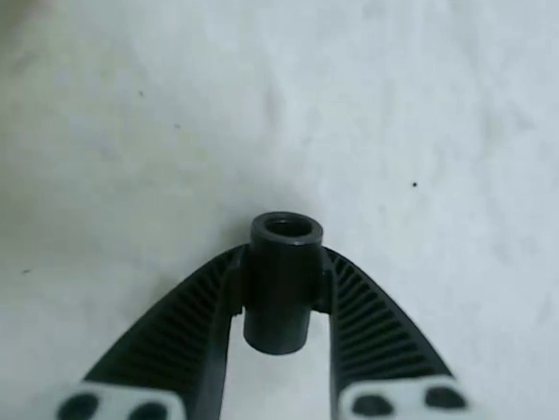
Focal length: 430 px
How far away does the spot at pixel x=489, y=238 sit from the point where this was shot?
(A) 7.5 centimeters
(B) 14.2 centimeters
(B)
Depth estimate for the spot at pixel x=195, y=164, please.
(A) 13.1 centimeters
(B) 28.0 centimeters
(A)
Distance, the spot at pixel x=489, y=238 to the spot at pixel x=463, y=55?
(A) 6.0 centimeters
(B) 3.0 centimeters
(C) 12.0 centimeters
(A)
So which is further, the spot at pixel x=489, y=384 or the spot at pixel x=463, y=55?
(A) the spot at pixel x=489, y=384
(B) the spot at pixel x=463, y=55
(A)
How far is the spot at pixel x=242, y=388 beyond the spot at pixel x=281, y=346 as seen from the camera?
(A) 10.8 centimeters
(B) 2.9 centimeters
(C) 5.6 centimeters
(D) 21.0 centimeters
(B)
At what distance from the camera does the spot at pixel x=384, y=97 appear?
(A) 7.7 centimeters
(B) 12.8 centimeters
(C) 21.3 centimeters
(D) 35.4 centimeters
(B)
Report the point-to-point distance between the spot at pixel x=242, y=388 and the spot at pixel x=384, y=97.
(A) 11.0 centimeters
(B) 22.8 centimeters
(A)
